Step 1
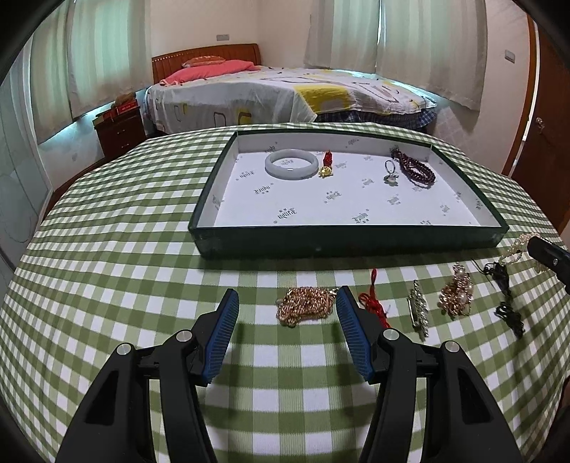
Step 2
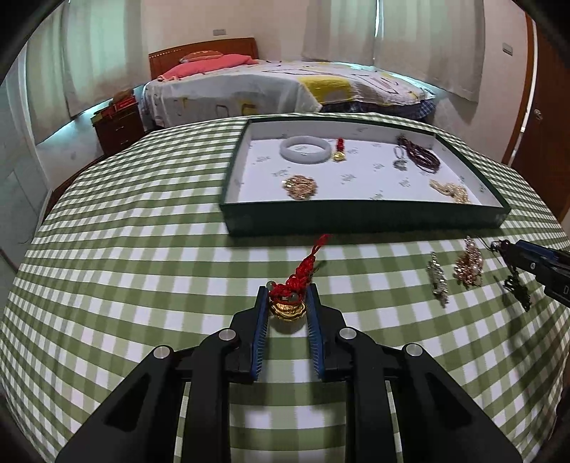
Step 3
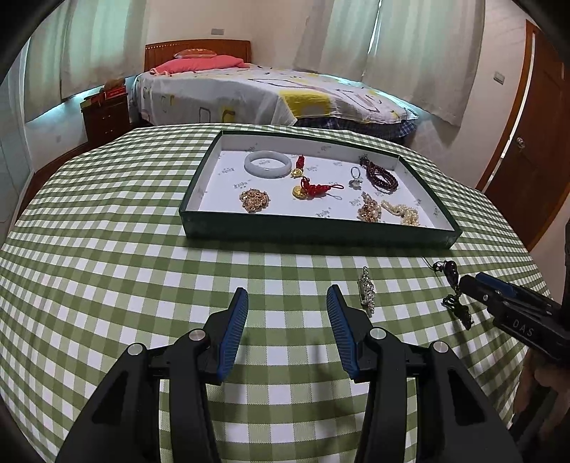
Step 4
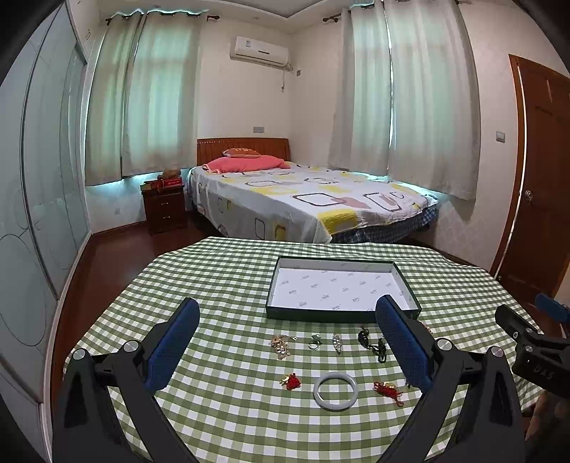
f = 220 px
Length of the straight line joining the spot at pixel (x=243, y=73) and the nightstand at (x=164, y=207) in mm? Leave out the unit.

2057

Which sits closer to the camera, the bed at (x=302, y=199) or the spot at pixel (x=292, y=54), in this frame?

bed at (x=302, y=199)

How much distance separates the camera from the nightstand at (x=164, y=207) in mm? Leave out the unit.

1998

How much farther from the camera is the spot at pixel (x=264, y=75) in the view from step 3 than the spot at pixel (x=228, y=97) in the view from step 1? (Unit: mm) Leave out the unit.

260

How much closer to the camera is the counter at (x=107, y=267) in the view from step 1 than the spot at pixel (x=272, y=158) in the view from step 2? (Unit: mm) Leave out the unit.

107

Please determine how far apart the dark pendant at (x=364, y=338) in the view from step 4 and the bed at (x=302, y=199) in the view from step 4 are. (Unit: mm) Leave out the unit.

777

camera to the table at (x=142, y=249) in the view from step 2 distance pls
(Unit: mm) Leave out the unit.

169

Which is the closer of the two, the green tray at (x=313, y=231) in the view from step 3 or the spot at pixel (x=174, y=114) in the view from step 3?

green tray at (x=313, y=231) in the view from step 3

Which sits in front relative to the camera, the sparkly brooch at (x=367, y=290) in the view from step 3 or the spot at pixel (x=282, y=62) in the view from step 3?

sparkly brooch at (x=367, y=290) in the view from step 3

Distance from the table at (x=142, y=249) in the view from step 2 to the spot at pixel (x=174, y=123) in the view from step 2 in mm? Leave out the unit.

1390

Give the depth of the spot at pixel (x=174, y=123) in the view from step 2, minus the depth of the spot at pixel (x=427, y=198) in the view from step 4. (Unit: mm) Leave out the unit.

-393

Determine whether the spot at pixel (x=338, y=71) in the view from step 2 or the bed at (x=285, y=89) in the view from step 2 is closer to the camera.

bed at (x=285, y=89) in the view from step 2

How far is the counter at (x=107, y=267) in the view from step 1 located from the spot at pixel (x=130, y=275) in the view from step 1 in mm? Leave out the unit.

38

